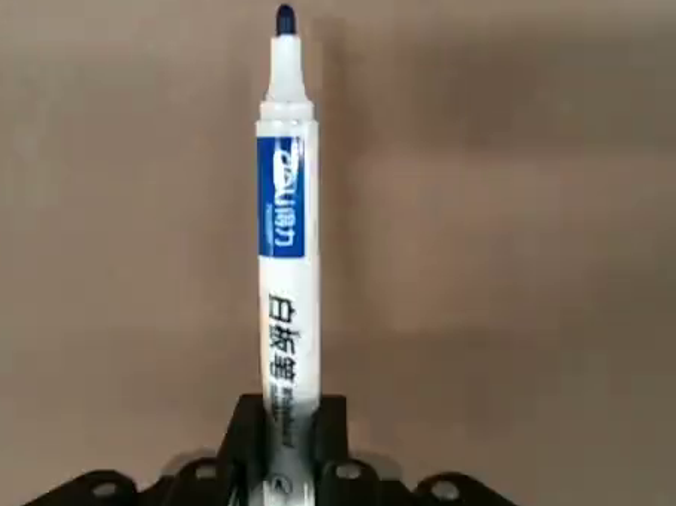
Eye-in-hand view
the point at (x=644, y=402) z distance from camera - 18 cm
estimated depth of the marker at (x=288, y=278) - 13 cm
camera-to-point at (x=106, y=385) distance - 19 cm
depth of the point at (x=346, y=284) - 17 cm
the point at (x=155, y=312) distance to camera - 18 cm
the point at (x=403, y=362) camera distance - 18 cm
